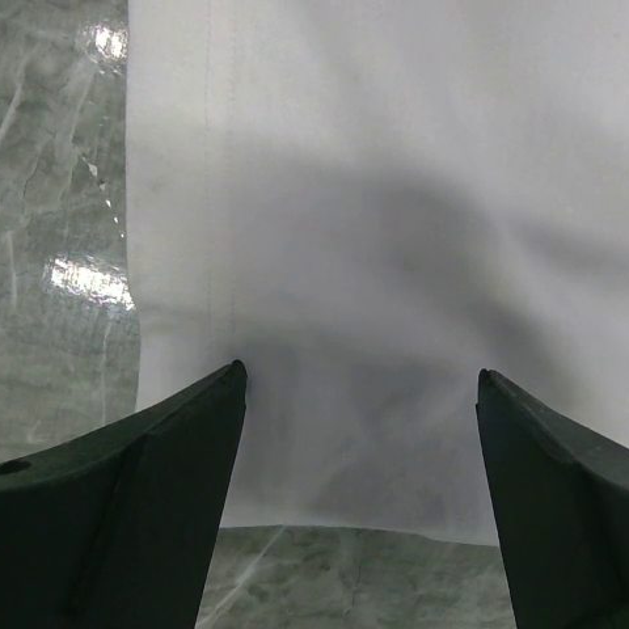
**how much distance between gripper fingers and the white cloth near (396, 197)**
Estimated at 0.053 m.

